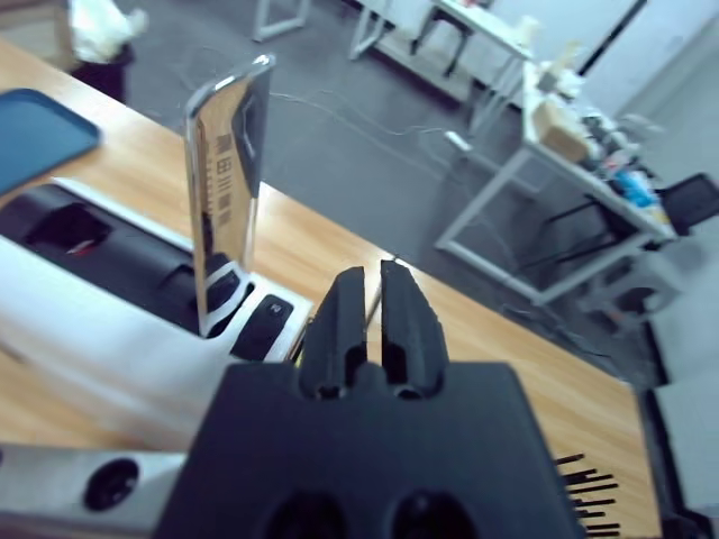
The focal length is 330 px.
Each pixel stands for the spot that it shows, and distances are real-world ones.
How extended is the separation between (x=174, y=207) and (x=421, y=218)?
1.718 m

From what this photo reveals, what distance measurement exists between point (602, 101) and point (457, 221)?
310.4 centimetres

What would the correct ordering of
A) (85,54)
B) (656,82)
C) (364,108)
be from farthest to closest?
(656,82), (364,108), (85,54)

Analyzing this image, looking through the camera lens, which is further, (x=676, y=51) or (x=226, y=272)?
(x=676, y=51)

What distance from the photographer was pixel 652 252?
214.5 cm

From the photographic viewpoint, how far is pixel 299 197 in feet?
5.649

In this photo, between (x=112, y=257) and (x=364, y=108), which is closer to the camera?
(x=112, y=257)

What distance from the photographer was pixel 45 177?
0.439 m

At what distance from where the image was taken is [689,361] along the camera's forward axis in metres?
2.026

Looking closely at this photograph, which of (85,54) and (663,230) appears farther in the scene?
(663,230)

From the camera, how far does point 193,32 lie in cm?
219.4

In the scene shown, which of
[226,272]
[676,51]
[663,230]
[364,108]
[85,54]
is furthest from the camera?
[676,51]

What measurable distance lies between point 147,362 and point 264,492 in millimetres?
190

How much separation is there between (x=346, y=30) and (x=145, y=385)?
13.361 feet

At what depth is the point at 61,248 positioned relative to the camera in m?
0.196

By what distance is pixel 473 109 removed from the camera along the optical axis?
352.7cm

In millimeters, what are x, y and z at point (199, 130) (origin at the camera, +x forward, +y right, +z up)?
(116, -59, 54)

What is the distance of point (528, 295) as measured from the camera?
6.651 ft

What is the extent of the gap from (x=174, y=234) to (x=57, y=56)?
1.365 meters

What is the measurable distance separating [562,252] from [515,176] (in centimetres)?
82.9

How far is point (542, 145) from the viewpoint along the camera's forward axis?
4.520ft

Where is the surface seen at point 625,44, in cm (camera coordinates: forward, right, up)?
(314.1, 249.2, 235.1)

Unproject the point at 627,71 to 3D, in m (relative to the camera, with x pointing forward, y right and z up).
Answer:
(3.273, 2.602, 2.161)
